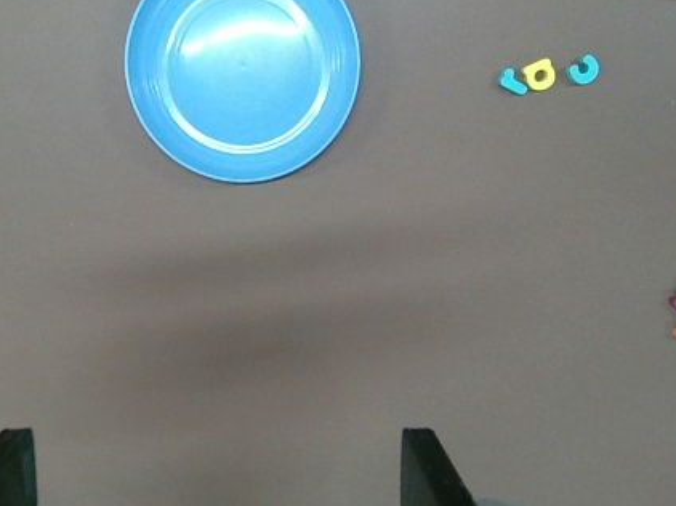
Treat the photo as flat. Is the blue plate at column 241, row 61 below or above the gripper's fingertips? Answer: above
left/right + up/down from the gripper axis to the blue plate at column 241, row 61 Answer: left 0.7 centimeters / up 15.5 centimeters
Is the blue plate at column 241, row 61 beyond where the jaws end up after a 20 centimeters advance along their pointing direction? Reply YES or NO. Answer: YES
